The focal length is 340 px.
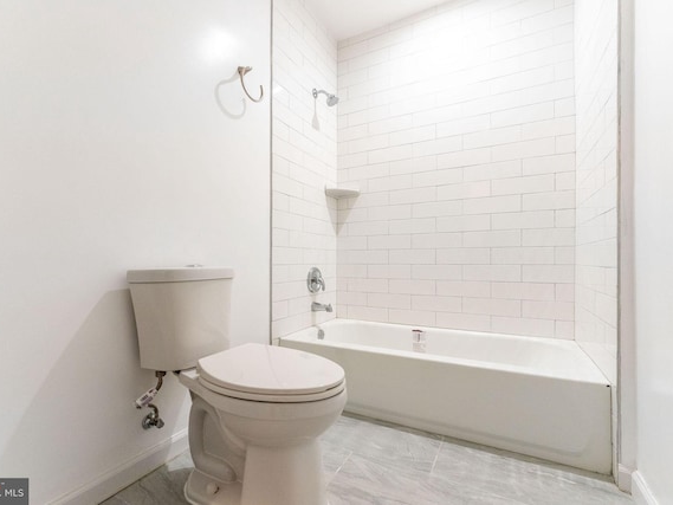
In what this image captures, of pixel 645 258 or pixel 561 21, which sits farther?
pixel 561 21

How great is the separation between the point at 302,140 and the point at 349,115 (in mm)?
583

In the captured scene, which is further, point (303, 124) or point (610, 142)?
point (303, 124)

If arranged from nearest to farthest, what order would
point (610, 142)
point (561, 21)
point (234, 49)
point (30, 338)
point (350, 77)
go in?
point (30, 338), point (610, 142), point (234, 49), point (561, 21), point (350, 77)

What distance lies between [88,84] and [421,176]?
1.88m

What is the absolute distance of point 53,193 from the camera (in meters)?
0.99

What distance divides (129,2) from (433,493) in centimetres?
207

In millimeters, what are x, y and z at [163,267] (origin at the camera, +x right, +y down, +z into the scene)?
(-655, 58, 1247)

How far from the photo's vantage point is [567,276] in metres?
1.96

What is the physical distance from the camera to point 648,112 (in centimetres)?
109

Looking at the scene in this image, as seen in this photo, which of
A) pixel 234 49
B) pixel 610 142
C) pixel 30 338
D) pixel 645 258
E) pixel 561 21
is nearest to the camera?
pixel 30 338

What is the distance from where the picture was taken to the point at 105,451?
3.65 feet

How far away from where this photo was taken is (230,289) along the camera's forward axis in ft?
4.44

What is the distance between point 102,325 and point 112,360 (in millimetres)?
130

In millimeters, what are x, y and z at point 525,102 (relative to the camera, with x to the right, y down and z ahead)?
(1128, -898, 2045)

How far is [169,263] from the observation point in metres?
1.33

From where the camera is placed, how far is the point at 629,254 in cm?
122

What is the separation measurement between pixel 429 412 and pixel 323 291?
1.09 meters

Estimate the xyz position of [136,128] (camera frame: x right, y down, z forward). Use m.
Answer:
(-0.74, -0.46, 1.22)

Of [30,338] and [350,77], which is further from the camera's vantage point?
[350,77]

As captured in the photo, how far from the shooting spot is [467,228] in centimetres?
219

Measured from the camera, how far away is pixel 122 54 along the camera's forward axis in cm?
117

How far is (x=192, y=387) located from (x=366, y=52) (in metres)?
2.50
